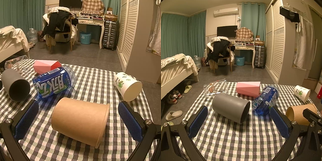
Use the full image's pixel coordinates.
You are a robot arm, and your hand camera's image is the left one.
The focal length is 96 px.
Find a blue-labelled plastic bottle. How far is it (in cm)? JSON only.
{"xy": [54, 83], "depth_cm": 23.2}
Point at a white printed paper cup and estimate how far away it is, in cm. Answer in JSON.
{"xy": [127, 86], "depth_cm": 23.0}
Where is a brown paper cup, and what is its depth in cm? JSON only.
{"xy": [80, 121], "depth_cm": 13.0}
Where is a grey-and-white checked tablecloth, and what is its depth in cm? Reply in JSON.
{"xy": [91, 81], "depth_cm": 33.7}
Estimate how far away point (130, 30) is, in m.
1.276
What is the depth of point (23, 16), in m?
2.620
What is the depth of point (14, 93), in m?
0.236
